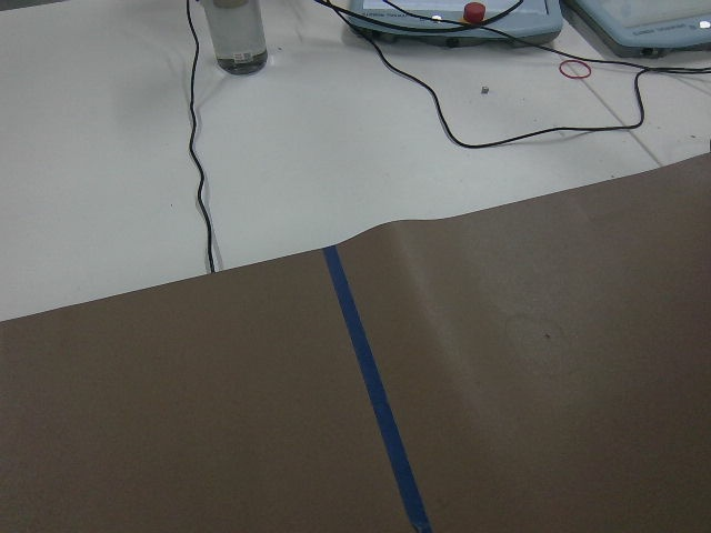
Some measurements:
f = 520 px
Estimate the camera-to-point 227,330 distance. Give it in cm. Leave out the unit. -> 34.9
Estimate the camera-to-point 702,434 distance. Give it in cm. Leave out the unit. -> 30.3
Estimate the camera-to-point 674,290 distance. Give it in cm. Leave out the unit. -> 36.3
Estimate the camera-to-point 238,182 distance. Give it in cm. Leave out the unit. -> 57.8
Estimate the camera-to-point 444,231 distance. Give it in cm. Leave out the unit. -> 39.5
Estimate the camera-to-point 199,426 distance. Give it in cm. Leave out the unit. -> 31.1
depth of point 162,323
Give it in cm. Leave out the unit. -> 35.3
